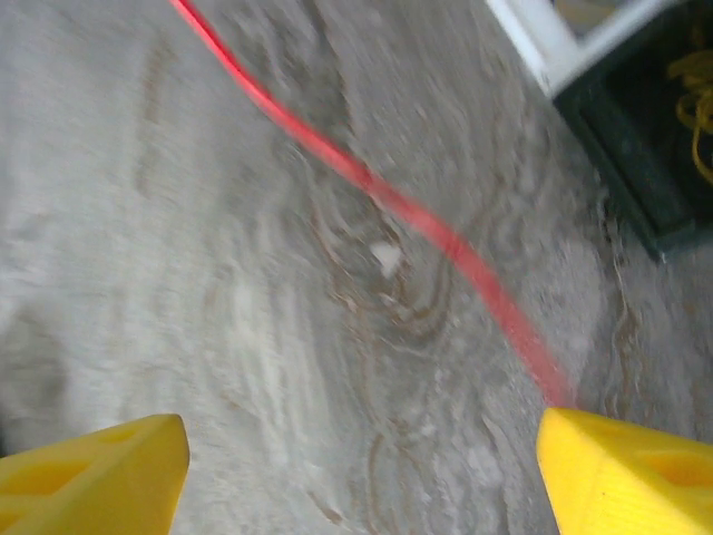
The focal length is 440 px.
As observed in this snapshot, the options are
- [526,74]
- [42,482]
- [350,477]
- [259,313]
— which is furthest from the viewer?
[526,74]

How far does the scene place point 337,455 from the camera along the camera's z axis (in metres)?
0.247

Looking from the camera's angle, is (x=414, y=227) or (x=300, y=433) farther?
(x=414, y=227)

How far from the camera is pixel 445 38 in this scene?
1.020 feet

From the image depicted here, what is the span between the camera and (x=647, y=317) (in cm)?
26.6

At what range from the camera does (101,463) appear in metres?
0.069

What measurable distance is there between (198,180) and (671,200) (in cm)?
28.2

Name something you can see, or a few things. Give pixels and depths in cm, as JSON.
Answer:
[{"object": "table", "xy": [224, 280], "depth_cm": 27.0}]

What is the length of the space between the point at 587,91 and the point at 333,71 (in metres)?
0.164

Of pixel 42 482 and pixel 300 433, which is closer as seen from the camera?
pixel 42 482

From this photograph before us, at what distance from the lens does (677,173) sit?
280mm

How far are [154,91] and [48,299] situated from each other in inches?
6.05

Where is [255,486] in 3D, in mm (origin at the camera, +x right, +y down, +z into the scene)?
(-57, 123, 243)

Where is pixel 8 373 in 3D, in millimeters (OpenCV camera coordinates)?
(-208, 63, 256)

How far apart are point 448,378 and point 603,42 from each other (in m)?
0.212

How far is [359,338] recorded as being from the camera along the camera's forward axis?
26.2cm

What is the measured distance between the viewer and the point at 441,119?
11.65 inches

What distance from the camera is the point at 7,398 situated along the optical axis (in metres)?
0.253
